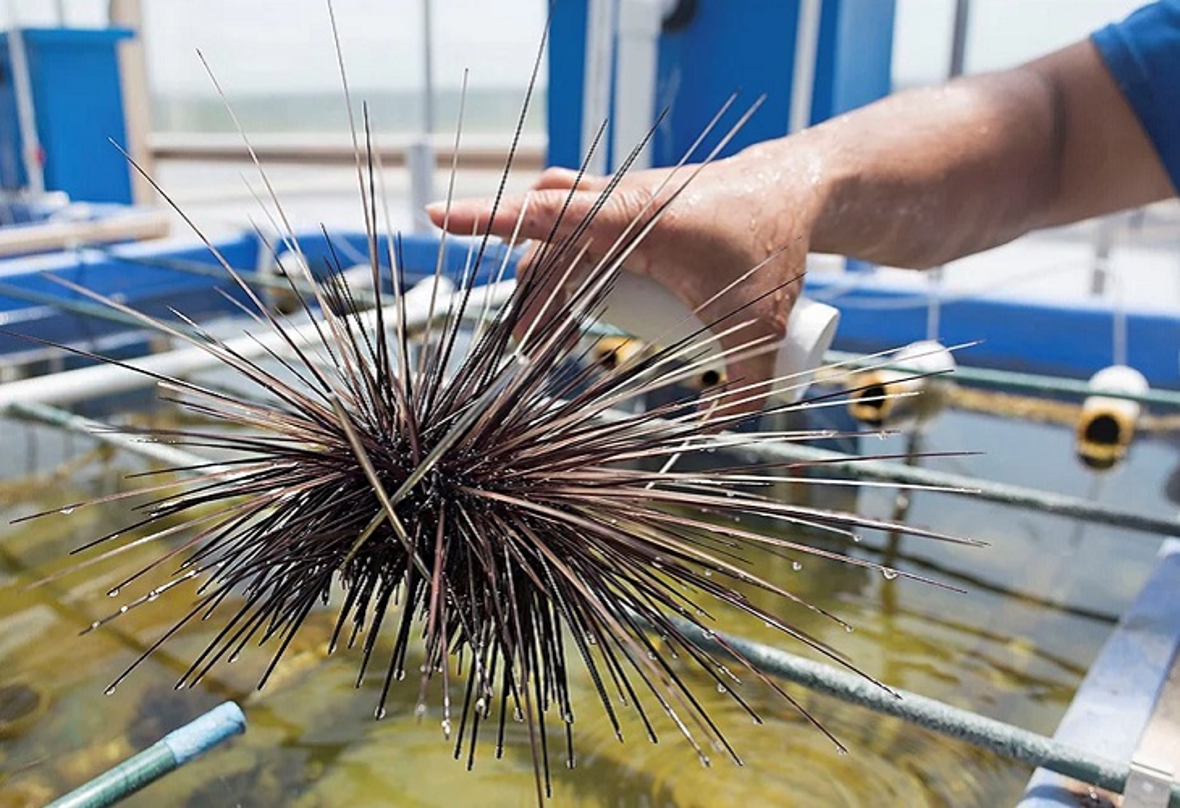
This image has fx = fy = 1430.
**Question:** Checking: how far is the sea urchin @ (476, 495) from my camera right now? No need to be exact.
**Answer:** About 0.52 m

